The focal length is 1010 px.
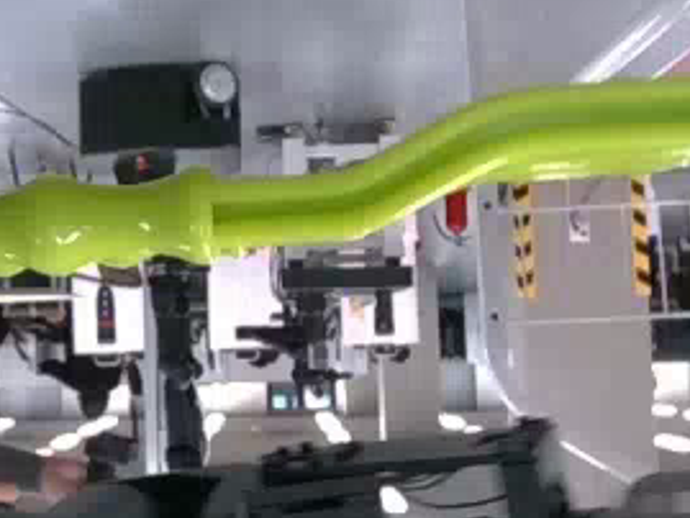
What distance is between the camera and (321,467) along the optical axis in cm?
30.8

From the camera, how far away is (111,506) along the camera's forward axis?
1.079 ft

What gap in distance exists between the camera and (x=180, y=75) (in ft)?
10.88

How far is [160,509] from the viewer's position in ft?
1.11

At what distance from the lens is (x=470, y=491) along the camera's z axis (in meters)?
0.31
